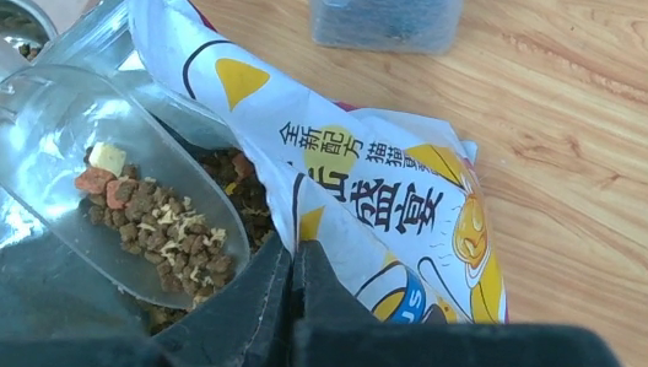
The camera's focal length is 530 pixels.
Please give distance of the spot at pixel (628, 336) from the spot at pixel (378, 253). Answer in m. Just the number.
0.329
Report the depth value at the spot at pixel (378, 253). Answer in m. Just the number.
0.177
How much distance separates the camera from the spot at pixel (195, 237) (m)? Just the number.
0.183
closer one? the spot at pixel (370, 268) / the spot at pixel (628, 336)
spot at pixel (370, 268)
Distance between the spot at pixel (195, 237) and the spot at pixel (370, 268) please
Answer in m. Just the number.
0.061
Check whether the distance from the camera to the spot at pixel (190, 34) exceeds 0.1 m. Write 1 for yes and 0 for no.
1
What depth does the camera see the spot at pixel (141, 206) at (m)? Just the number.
0.182
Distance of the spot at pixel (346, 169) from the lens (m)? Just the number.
0.193
